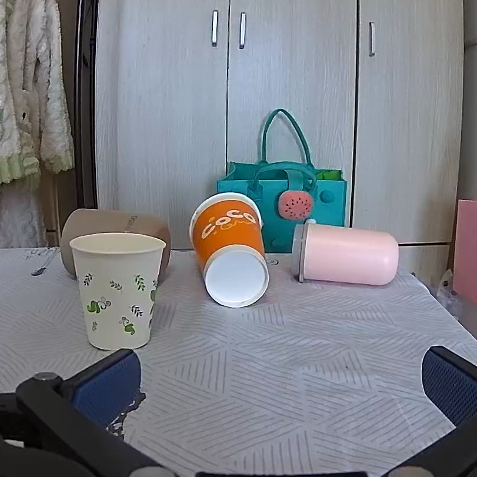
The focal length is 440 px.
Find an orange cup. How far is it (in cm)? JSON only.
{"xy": [231, 249], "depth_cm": 40.1}
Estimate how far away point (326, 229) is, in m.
0.485
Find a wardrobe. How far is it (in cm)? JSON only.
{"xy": [281, 49], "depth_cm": 109.0}
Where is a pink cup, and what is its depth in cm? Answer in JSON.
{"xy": [349, 255], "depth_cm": 46.9}
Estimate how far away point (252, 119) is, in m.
1.133
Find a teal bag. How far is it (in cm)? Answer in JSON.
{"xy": [281, 202], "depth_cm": 97.3}
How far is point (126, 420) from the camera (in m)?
0.243
